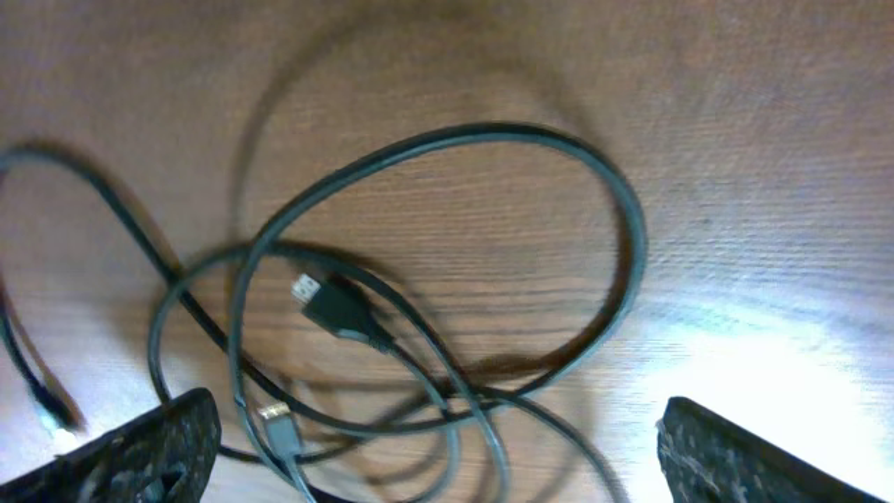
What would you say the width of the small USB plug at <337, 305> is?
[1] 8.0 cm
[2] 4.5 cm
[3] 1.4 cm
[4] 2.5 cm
[4]
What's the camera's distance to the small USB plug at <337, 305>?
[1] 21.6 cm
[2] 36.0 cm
[1]
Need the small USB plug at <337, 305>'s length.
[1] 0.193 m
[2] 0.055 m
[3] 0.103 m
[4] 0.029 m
[2]
